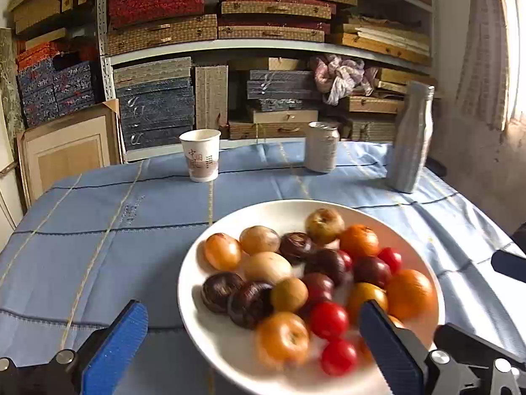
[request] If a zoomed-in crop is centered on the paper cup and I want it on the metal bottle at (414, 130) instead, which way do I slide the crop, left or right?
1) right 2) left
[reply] 1)
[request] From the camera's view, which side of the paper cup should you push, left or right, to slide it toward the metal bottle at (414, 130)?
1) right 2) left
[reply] 2)
